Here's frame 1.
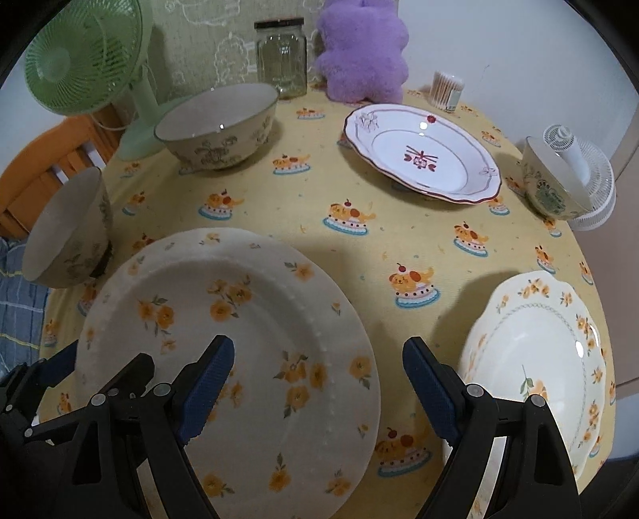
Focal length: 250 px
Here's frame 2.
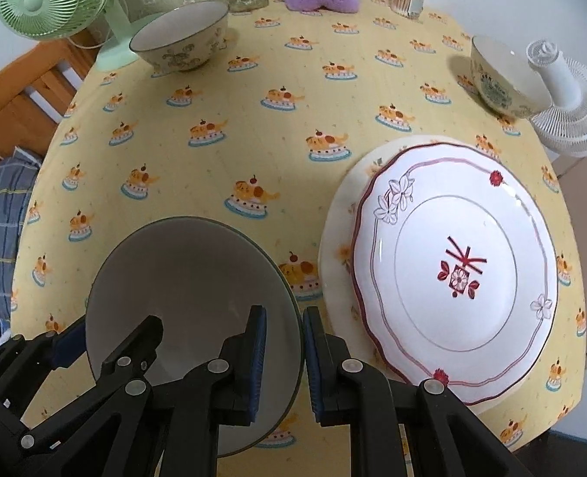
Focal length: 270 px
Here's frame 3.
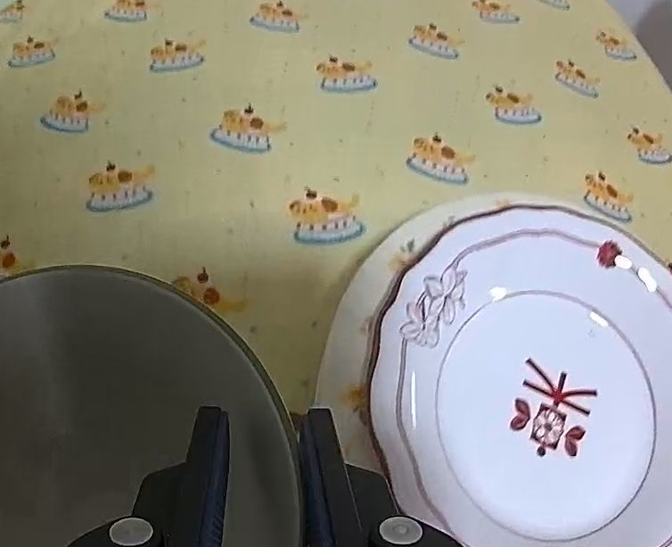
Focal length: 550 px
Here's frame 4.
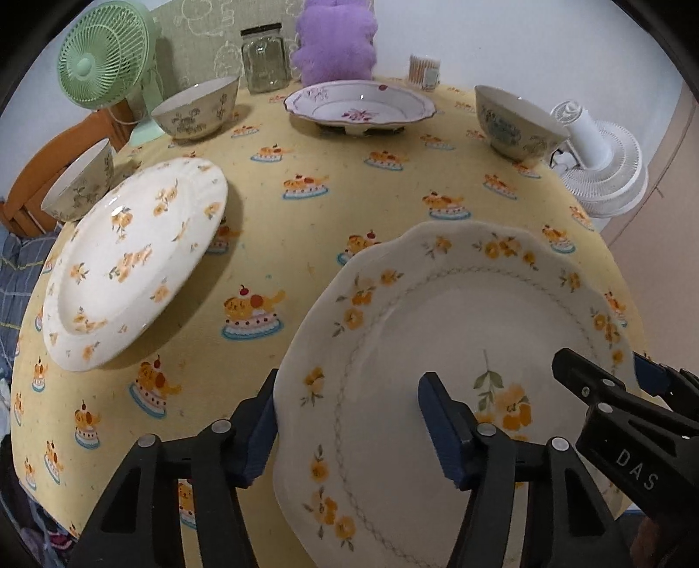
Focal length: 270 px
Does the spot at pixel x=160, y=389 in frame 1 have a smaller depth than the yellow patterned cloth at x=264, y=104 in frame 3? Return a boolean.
true

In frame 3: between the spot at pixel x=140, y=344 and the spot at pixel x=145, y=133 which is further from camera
the spot at pixel x=145, y=133

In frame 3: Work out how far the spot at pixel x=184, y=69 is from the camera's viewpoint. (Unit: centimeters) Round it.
34 cm

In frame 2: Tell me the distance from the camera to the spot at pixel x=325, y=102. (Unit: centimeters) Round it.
24 cm

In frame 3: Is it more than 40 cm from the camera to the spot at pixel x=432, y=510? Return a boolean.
false

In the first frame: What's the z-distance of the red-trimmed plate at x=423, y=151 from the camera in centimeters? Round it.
24 cm

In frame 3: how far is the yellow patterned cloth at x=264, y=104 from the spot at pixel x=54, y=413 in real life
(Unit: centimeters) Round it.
24 cm

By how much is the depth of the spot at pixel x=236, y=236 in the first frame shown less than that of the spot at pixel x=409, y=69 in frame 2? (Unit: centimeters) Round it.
11 cm

